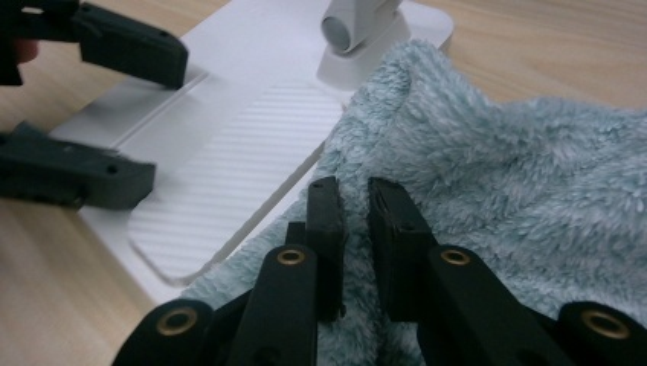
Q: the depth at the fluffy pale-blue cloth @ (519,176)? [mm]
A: 86 mm
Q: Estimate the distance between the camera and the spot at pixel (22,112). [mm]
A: 180 mm
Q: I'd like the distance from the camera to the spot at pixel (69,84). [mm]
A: 188 mm
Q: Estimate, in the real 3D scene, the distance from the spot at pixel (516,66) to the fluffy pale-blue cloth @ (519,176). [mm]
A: 96 mm
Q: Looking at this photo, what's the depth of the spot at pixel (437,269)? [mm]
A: 60 mm
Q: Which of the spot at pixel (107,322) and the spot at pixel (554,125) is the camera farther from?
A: The spot at pixel (107,322)
